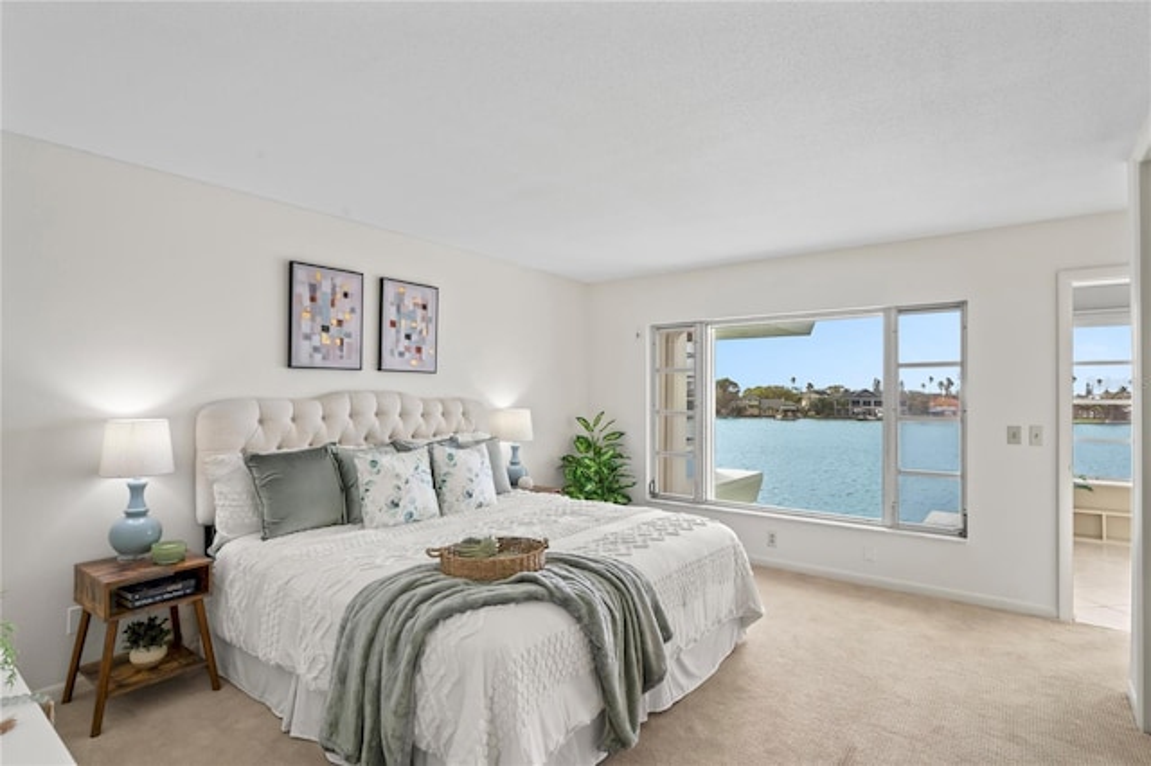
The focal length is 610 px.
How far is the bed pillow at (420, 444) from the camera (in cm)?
391.4
